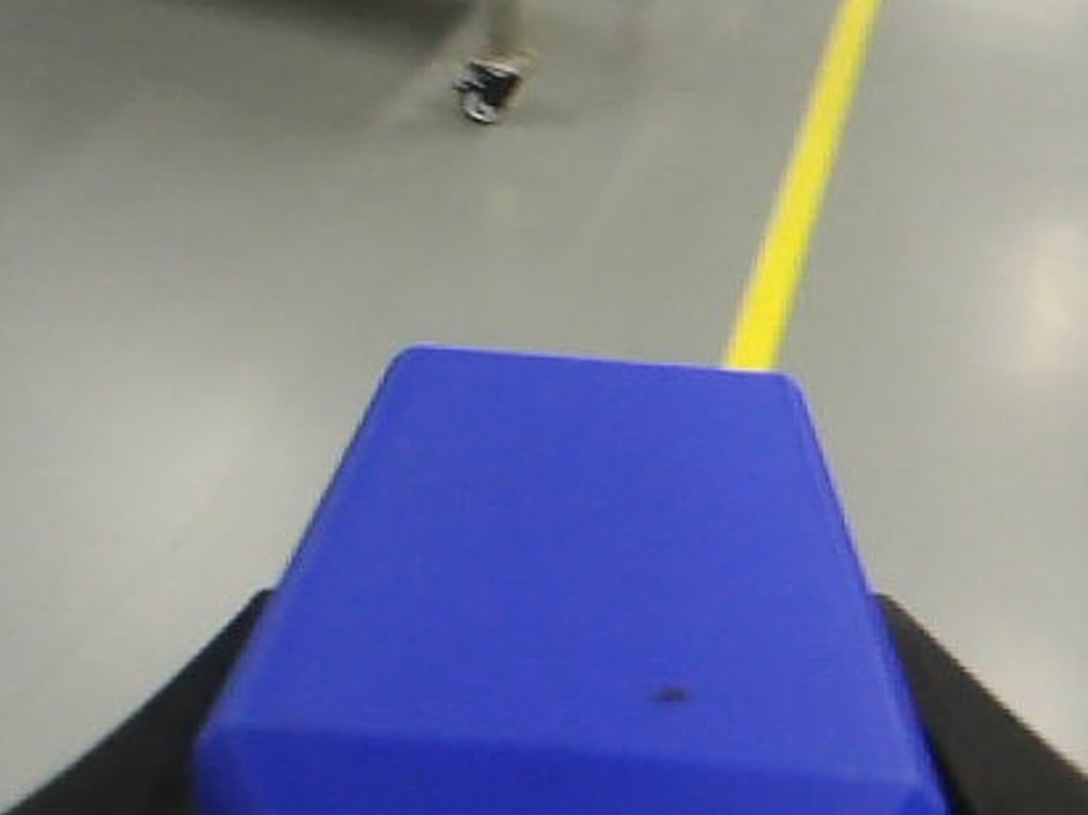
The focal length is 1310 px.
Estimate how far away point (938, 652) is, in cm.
10.7
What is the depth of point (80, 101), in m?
2.016
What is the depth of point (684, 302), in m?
1.749
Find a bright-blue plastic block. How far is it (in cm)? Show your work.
Position in the image: (565, 763)
Edges: (223, 694), (906, 694)
Size in pixels = 906 - 223 = 683 px
Physical size ~ 4.6 cm
Distance from the camera = focal length * physical size / size in pixels = 1310 * 4.6 / 683 = 8.8 cm
